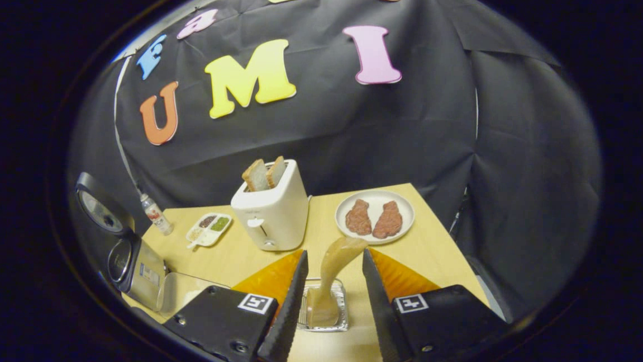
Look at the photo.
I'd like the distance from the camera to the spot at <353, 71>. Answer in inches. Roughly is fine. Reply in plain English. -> From the lens, the spot at <353, 71> is about 21 inches away.
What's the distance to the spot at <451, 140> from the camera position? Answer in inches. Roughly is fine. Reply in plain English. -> The estimated depth of the spot at <451, 140> from the camera is 24 inches.
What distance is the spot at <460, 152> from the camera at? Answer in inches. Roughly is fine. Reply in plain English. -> The picture puts the spot at <460, 152> at a depth of 24 inches.
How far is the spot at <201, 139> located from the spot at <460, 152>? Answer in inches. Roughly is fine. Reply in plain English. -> From the spot at <201, 139> to the spot at <460, 152> it is 44 inches.
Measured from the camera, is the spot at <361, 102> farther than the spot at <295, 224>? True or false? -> True.
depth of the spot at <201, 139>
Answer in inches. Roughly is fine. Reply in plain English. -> Seen from the camera, the spot at <201, 139> lies at a depth of 24 inches.
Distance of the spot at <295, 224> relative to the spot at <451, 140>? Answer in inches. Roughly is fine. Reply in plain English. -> The distance separating the spot at <451, 140> and the spot at <295, 224> is roughly 28 inches.
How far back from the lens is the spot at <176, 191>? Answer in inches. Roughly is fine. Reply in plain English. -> In this image, the depth of the spot at <176, 191> is roughly 28 inches.
